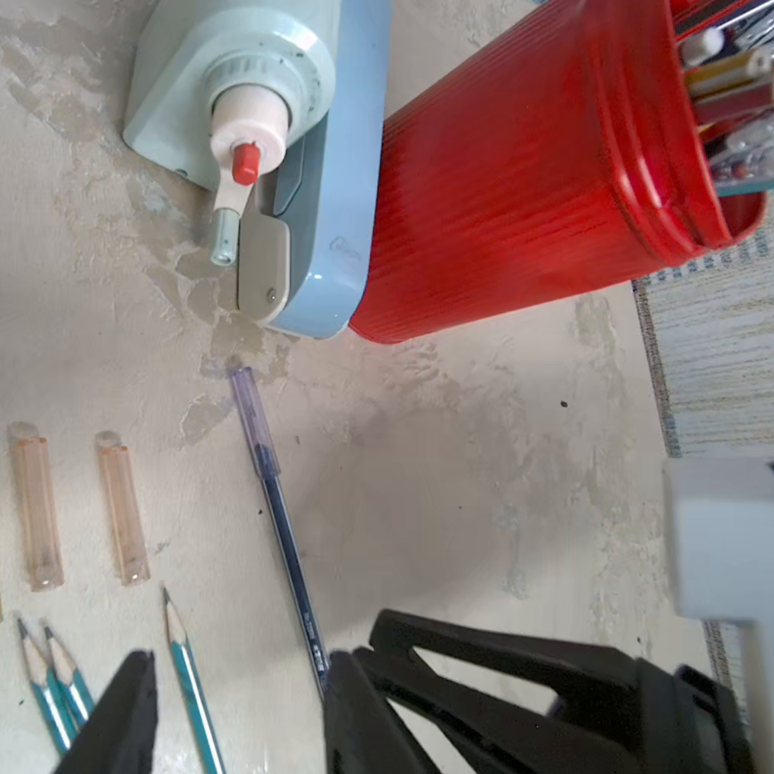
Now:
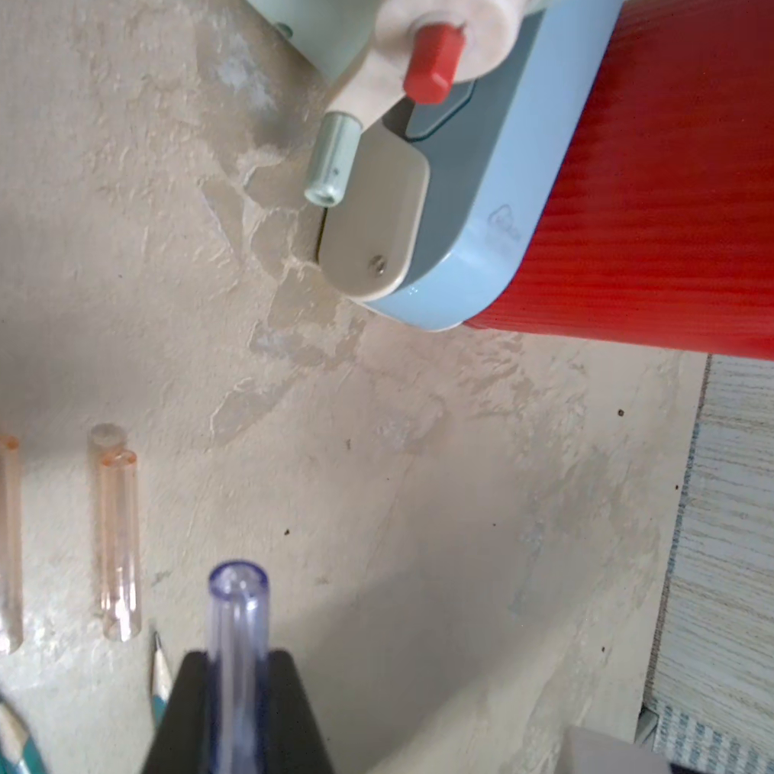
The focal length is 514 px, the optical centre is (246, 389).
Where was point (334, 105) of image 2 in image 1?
[217, 205]
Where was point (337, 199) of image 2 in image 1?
[232, 259]
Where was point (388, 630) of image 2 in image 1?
[377, 602]
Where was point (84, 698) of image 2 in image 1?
[116, 643]
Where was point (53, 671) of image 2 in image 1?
[89, 619]
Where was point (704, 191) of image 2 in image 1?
[456, 198]
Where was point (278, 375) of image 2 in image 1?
[227, 390]
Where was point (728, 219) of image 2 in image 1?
[474, 209]
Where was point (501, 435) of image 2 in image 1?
[441, 428]
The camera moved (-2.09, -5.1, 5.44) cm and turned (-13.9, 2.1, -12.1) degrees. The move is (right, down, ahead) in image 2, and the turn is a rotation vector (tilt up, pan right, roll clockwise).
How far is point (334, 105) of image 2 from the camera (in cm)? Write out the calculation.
In image 1: (217, 205)
Lens distortion: small, but non-square pixels can throw off triangulation
Estimated depth ≈ 12.7 cm
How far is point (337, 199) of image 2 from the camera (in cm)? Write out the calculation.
In image 1: (232, 259)
Lens distortion: small, but non-square pixels can throw off triangulation
Estimated depth ≈ 13.3 cm
